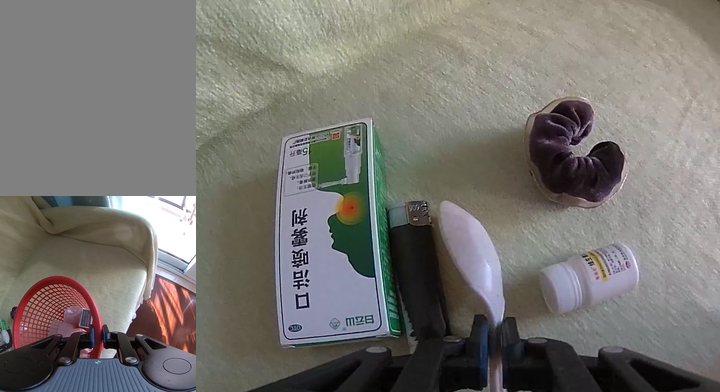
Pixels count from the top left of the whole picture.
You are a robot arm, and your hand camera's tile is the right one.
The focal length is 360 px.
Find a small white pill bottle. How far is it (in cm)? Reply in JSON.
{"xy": [588, 280], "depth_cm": 16.1}
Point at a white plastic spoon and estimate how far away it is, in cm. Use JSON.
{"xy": [476, 255], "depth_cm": 14.5}
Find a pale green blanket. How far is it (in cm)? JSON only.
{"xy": [553, 59], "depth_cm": 22.9}
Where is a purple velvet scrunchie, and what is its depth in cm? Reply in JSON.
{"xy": [577, 161], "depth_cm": 16.8}
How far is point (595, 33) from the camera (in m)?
0.244
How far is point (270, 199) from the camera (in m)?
0.184
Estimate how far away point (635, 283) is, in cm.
16.6
